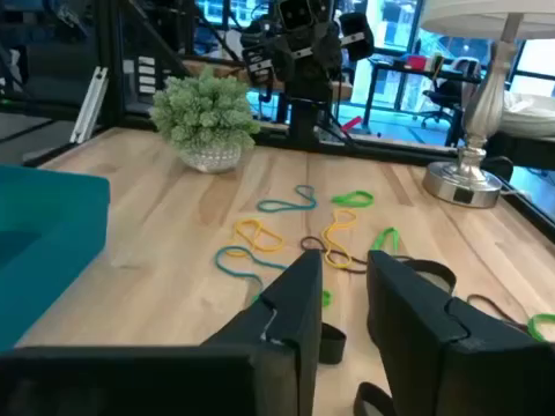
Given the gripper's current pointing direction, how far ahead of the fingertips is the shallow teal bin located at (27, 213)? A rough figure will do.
10 inches

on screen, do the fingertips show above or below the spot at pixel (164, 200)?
below

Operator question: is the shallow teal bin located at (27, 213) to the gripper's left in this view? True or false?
true

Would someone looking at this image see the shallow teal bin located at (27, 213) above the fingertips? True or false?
true

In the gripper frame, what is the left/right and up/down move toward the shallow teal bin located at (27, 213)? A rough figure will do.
left by 12 inches, down by 3 inches

